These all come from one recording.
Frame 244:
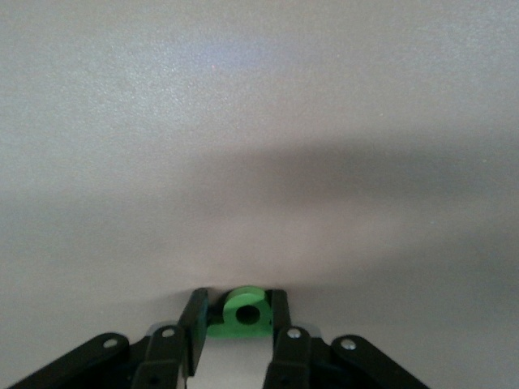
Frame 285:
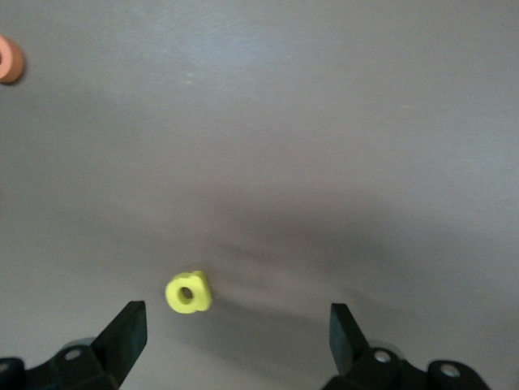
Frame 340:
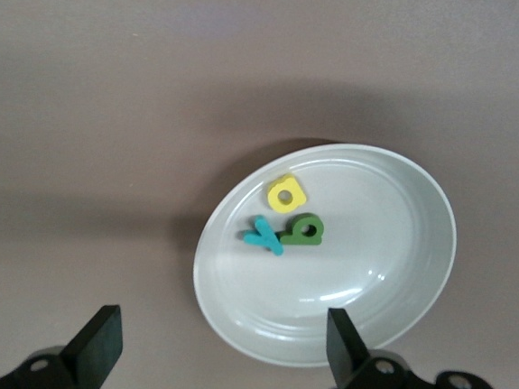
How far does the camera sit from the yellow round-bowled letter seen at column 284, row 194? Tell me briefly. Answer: It's about 0.252 m away.
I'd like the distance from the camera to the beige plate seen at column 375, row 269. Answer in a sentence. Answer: The camera is 0.291 m from the beige plate seen at column 375, row 269.
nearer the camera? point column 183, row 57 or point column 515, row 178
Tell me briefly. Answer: Point column 183, row 57 sits closer.
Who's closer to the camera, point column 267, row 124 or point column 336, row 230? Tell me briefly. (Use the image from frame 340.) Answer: Pretty sure it's point column 267, row 124.
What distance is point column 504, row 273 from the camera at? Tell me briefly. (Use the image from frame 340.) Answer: I'd estimate 0.317 m.
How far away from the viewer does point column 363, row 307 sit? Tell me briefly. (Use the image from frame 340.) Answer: Looks like 0.305 m.
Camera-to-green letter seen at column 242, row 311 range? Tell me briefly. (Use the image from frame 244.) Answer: I'd say 0.154 m.
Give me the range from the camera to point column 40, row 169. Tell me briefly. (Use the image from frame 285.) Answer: Roughly 0.191 m.
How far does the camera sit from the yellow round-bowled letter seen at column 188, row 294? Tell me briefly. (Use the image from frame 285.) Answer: I'd say 0.198 m.
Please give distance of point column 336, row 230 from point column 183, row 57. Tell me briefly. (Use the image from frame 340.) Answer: I get 0.165 m.
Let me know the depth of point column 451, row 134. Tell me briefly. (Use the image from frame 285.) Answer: Around 0.174 m.
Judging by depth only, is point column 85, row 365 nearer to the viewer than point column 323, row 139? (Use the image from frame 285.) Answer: yes
